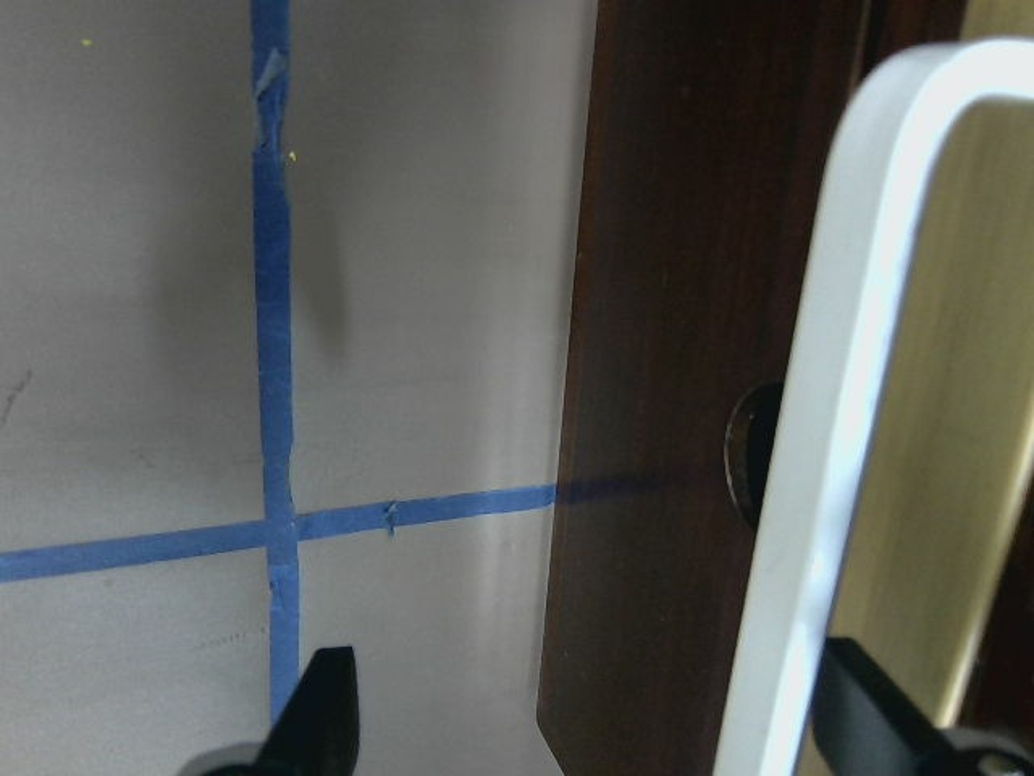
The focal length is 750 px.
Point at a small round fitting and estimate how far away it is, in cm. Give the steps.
Location: (745, 474)
Endpoints: (736, 506), (759, 387)
Size in the image = √((759 - 736)² + (506 - 387)²) = 121 px
Real size ≈ 3.1 cm
Distance = focal length · real size / size in the image = 750 · 3.1 / 121 = 19.2 cm
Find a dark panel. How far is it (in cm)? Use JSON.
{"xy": [677, 324], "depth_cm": 20.7}
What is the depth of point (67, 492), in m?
0.22
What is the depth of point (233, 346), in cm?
22.9
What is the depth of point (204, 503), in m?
0.24
